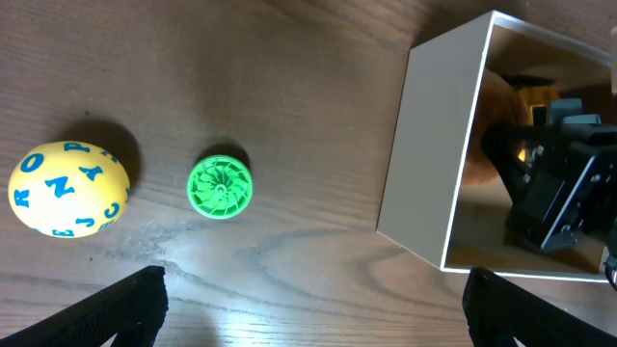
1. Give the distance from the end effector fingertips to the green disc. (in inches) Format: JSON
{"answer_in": 6.7}
